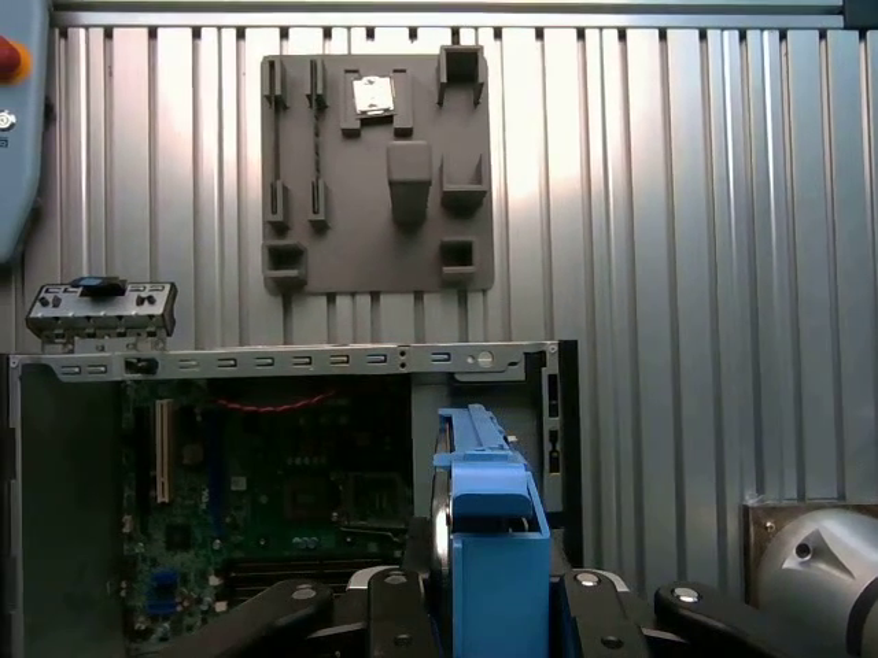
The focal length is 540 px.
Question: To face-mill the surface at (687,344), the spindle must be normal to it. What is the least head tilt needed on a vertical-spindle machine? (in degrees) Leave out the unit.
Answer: 0

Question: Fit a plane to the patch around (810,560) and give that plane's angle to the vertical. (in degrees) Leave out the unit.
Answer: 17

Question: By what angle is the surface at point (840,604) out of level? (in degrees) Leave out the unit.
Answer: 79

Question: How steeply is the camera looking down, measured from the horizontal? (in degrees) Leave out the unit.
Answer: 86

